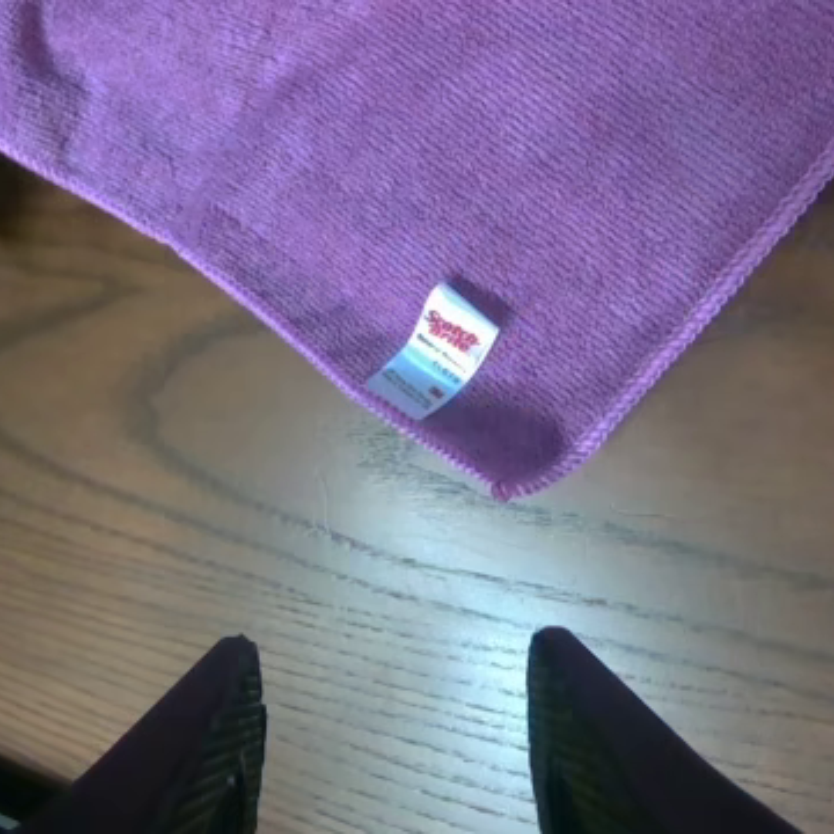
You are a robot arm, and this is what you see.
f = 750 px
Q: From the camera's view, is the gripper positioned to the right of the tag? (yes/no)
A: No
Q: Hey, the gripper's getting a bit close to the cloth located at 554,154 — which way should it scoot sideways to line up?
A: Right
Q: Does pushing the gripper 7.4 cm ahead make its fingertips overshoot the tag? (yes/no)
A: No
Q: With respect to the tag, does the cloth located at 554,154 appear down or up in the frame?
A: Up
